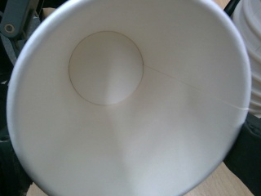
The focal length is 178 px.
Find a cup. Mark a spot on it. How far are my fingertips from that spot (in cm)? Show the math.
Where the fingertips would meet: at (129, 108), depth ~ 11.2 cm
Cup: at (126, 101), depth ~ 12.2 cm
Forward = object depth - fingertip depth = 12.2 - 11.2 = 1.0 cm
Right of the fingertips ~ -0.1 cm
Down from the fingertips ~ -0.4 cm
Distance = sqrt(forward**2 + right**2 + down**2) = sqrt(1.0**2 + (-0.1)**2 + (-0.4)**2) = 1.1 cm
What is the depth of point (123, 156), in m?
0.089
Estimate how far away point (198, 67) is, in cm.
7.7
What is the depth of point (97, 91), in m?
0.116
